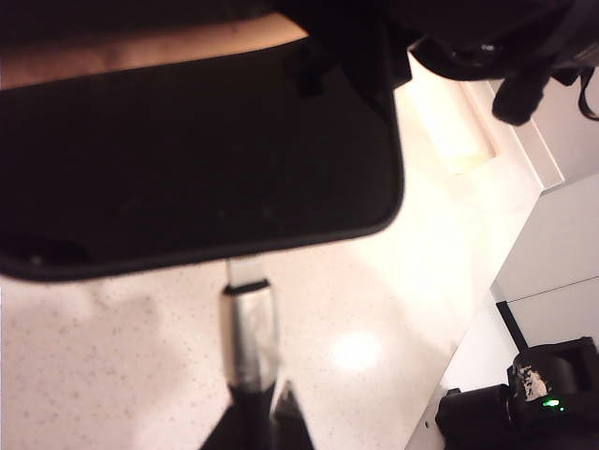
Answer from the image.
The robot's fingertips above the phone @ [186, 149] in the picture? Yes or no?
no
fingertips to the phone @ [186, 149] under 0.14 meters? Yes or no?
yes
